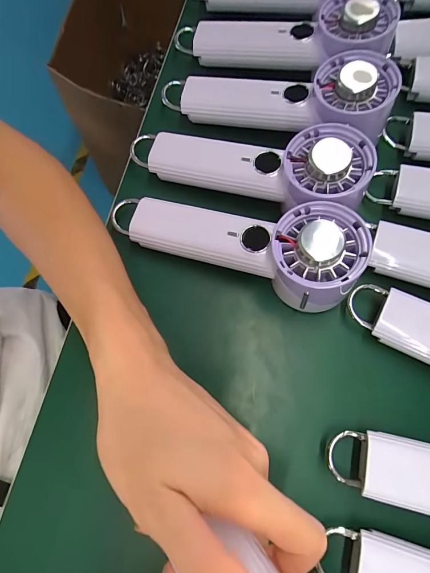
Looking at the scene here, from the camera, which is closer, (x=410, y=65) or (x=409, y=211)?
(x=409, y=211)

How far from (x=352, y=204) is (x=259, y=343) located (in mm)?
122

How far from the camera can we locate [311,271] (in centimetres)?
22.2

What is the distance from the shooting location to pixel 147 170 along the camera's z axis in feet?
0.955

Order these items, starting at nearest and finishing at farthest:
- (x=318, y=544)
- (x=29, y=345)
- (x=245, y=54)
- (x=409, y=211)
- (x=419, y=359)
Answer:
(x=318, y=544)
(x=419, y=359)
(x=409, y=211)
(x=245, y=54)
(x=29, y=345)

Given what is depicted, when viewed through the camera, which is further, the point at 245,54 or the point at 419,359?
the point at 245,54

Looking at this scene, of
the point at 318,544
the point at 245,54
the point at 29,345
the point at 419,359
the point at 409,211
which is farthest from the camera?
the point at 29,345

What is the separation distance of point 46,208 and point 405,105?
34.1cm

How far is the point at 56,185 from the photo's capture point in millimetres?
250

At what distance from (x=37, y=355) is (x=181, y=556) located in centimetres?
27.6

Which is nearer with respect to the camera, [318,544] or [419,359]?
[318,544]

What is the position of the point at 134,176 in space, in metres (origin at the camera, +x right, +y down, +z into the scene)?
(-0.070, -0.096, 0.295)

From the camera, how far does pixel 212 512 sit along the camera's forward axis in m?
0.145

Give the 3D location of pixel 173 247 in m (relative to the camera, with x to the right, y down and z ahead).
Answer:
(-0.032, -0.030, 0.260)

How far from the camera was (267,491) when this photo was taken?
0.154 m

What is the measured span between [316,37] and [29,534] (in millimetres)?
454

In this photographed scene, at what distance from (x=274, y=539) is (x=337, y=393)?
0.130 m

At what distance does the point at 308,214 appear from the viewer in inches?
9.12

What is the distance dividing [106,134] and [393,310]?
0.746 m

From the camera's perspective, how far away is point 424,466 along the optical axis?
0.693 feet

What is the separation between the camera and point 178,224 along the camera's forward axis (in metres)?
0.261

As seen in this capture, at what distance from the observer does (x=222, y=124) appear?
0.305 meters

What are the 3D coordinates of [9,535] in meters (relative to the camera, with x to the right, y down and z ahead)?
(-0.146, 0.178, 0.239)
